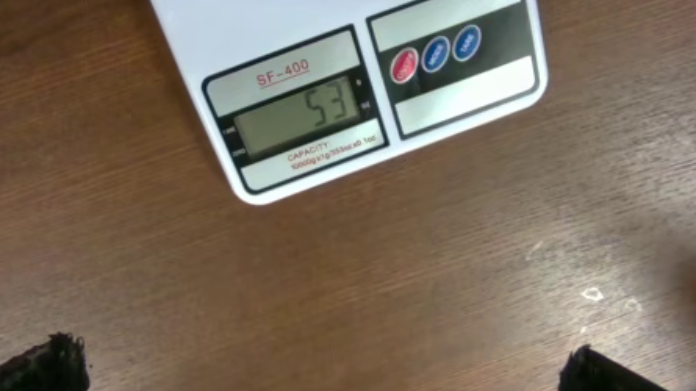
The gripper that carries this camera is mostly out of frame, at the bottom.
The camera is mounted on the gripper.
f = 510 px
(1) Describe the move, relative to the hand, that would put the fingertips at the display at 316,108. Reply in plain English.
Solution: 7 millimeters to the left, 8 millimeters up and 144 millimeters forward, relative to the hand.
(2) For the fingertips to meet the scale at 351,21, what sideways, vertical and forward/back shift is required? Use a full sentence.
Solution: You'd move 8 millimeters to the right, 44 millimeters up and 150 millimeters forward.
